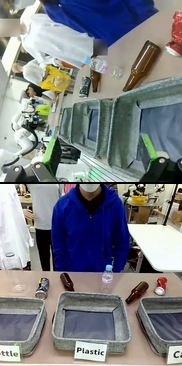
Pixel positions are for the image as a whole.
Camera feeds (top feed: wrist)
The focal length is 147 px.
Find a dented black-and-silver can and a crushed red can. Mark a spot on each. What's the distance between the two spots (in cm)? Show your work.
Dented black-and-silver can: pixel (84, 87), depth ~ 91.0 cm
Crushed red can: pixel (178, 26), depth ~ 31.5 cm
Gap across the image ~ 31.1 cm
Depth gap = 91.0 - 31.5 = 59.5 cm
Straight-line distance = sqrt(gap across the image**2 + depth gap**2) = sqrt(31.1**2 + 59.5**2) = 67.1 cm
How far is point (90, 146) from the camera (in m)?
0.68
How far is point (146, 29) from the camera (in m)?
0.51
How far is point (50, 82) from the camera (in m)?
2.52
